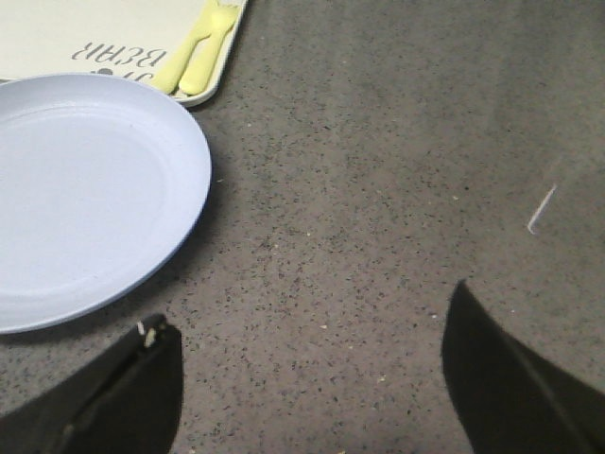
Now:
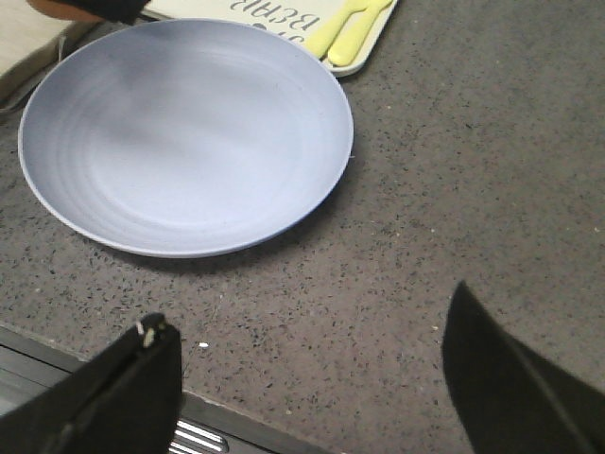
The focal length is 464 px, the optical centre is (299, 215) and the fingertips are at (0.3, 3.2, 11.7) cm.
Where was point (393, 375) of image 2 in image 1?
[291, 385]
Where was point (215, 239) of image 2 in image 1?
[87, 297]
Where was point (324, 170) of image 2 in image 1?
[189, 201]
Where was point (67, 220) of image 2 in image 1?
out of view
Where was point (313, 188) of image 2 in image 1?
[181, 221]
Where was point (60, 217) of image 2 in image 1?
out of view
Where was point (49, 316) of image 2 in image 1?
out of view
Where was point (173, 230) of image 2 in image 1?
[41, 298]
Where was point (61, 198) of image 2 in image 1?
out of view
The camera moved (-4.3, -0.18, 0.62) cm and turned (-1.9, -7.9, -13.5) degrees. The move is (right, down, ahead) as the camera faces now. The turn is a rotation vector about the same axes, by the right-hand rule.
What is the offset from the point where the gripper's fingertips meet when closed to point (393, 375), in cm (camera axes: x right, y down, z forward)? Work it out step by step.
Same point in image 1: (291, 385)
Lens distortion: small
Without the rotation = (291, 385) rotated by (1.9, 7.9, 13.5) degrees = (317, 369)
Shift in x = 317 − 393 = -76 px
Pixels from centre = 317 − 299 = 18 px
Depth = (focal length × move right − pixels from centre × move ahead) ÷ shift = (464 × (-4.3) − 18 × 0.62) ÷ (-76) = (-1995.2 − 11.16) ÷ (-76) = -2006.36 ÷ (-76) = 26.4 cm
Right of the camera = (x − centre x) × depth ÷ focal length = (393 − 299) × 26.4 ÷ 464 = 5.3 cm
Down from the camera = (y − centre y) × depth ÷ focal length = (375 − 215) × 26.4 ÷ 464 = 9.1 cm
From the fingertips = (right, down, depth) − fingertips = (5.3, 9.1, 26.4) − (0.3, 3.2, 11.7) = (5.0, 5.9, 14.7) cm
Would the fingertips close on that exact spot? no
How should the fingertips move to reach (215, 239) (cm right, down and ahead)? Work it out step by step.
Same point in image 1: (87, 297)
Lens distortion: small
Without the rotation = (87, 297) rotated by (1.9, 7.9, 13.5) degrees = (150, 236)
Shift in x = 150 − 215 = -65 px
Pixels from centre = 150 − 299 = -149 px
Depth = (focal length × move right − pixels from centre × move ahead) ÷ shift = (464 × (-4.3) − (-149) × 0.62) ÷ (-65) = (-1995.2 − (-92.38)) ÷ (-65) = -1902.82 ÷ (-65) = 29.3 cm
Right of the camera = (x − centre x) × depth ÷ focal length = (215 − 299) × 29.3 ÷ 464 = -5.3 cm
Down from the camera = (y − centre y) × depth ÷ focal length = (239 − 215) × 29.3 ÷ 464 = 1.5 cm
From the fingertips = (right, down, depth) − fingertips = (-5.3, 1.5, 29.3) − (0.3, 3.2, 11.7) = (-5.6, -1.7, 17.6) cm
Would the fingertips close on that exact spot? no
